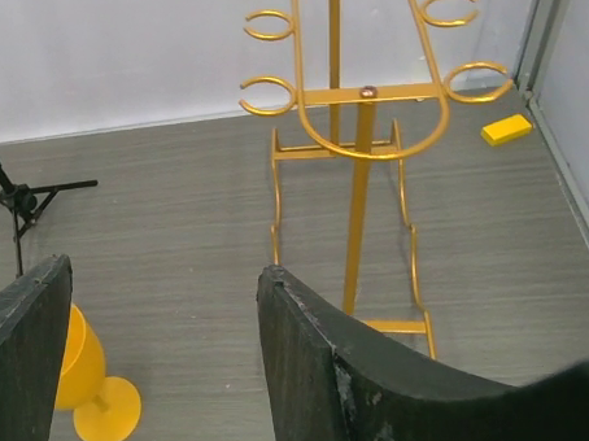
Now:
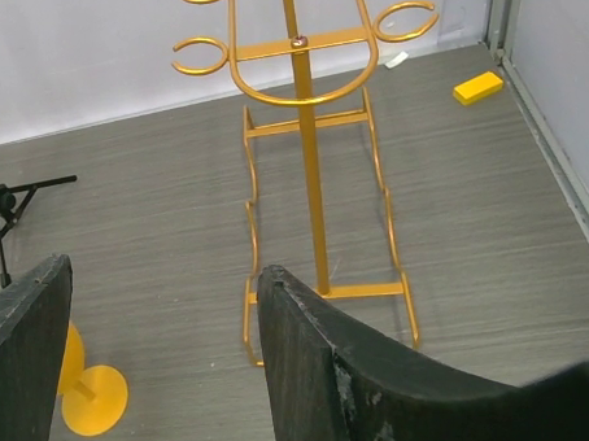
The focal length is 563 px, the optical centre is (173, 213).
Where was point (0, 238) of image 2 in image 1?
[18, 237]
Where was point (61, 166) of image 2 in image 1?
[82, 169]
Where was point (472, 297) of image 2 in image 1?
[491, 341]
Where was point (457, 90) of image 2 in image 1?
[486, 130]
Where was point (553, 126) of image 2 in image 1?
[578, 175]
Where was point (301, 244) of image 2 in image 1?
[322, 271]
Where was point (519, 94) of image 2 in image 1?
[544, 137]
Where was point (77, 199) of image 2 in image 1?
[96, 204]
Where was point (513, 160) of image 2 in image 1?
[537, 205]
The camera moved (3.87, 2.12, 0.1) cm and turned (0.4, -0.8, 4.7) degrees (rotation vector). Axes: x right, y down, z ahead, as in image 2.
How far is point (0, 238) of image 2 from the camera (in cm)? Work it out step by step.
In image 1: (18, 237)
Lens distortion: small
Corrected for the turn = (18, 237) rotated by (-0.4, 0.8, -4.7) degrees = (29, 253)
Disparity in x = 29 − 0 = 29 px
Pixels from centre = 29 − 173 = -144 px
Depth = (focal length × move right − pixels from centre × move ahead) ÷ disparity = (563 × 3.87 − (-144) × 0.1) ÷ 29 = (2178.81 − (-14.4)) ÷ 29 = 2193.21 ÷ 29 = 75.6 cm
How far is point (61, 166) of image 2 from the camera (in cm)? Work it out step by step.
In image 1: (82, 169)
Lens distortion: small
Corrected for the turn = (82, 169) rotated by (-0.4, 0.8, -4.7) degrees = (87, 180)
Disparity in x = 87 − 61 = 26 px
Pixels from centre = 87 − 173 = -86 px
Depth = (focal length × move right − pixels from centre × move ahead) ÷ disparity = (563 × 3.87 − (-86) × 0.1) ÷ 26 = (2178.81 − (-8.6)) ÷ 26 = 2187.41 ÷ 26 = 84.1 cm
